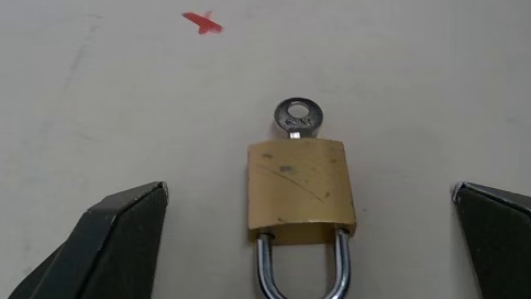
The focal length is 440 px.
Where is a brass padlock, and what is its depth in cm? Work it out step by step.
Position in the image: (300, 199)
Edge pixels: (249, 207), (353, 207)
Size in pixels = 353 - 249 = 104 px
Real size ~ 2.2 cm
Distance = focal length * real size / size in pixels = 440 * 2.2 / 104 = 9.3 cm
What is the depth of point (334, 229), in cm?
9.1
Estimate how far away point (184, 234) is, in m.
0.100
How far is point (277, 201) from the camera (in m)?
0.091
